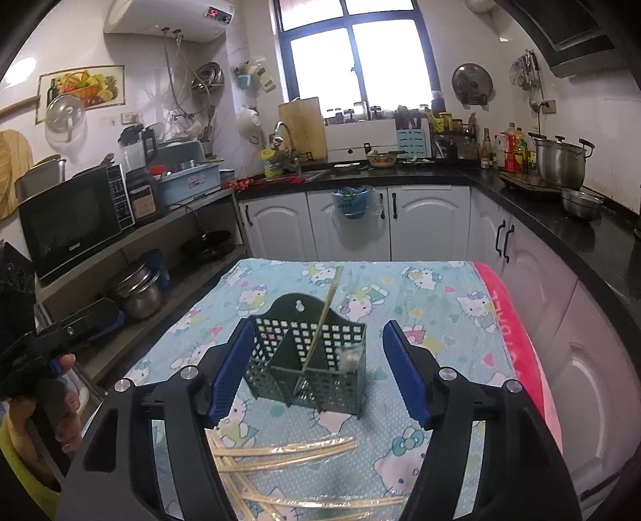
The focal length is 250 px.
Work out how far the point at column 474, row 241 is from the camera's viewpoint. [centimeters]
97.5 centimeters
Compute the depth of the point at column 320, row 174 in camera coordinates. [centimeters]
137.3 centimeters
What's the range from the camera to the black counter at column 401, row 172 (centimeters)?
111.2 centimeters
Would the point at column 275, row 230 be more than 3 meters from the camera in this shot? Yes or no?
No
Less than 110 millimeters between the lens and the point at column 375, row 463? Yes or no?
No
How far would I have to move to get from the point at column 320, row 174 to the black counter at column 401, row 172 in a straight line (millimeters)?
479 millimeters
